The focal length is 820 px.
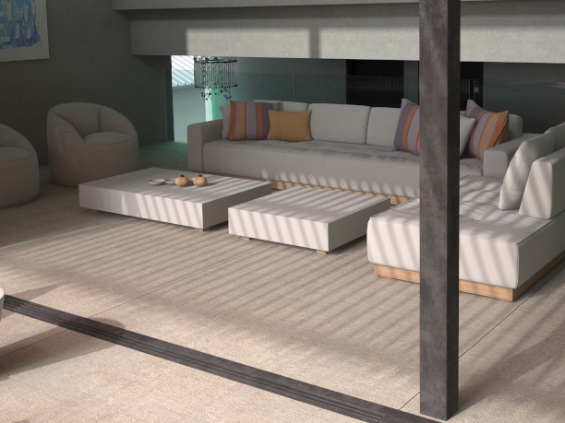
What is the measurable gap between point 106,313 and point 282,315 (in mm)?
1025

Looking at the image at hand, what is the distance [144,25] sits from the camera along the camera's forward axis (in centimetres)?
1010

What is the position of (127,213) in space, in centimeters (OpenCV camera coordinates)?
(-129, 1, 689)

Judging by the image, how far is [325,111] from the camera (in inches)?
325

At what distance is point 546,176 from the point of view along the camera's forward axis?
5.08m

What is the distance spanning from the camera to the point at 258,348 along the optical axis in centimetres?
429

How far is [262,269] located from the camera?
555 centimetres

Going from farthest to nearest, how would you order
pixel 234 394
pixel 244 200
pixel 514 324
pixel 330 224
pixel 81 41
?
pixel 81 41 → pixel 244 200 → pixel 330 224 → pixel 514 324 → pixel 234 394

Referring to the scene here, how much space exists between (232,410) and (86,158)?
4.97 m

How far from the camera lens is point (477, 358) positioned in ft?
13.4

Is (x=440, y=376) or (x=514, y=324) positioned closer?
(x=440, y=376)

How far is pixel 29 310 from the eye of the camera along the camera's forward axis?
4.92 m

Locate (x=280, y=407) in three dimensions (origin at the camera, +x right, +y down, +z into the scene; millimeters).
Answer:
(-8, 860, 3720)

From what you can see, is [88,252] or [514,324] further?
[88,252]

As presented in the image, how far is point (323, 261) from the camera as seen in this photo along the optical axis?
569cm

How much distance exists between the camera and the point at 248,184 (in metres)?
7.00

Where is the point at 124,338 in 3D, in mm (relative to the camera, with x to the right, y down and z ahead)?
(-841, 670, 4466)

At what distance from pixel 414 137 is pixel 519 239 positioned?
2628 millimetres

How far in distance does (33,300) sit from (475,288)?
267 cm

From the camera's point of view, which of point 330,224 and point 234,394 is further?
point 330,224

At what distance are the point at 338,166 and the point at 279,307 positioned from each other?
2.74m

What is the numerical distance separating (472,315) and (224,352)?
142 centimetres

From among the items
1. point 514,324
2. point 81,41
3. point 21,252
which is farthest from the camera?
point 81,41
